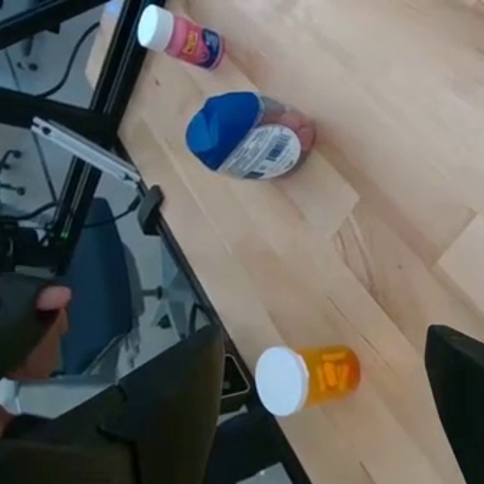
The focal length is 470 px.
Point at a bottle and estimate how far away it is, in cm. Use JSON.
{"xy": [169, 35], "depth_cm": 44.4}
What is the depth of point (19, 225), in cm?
74.8
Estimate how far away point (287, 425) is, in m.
0.397
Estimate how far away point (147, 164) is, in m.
0.599
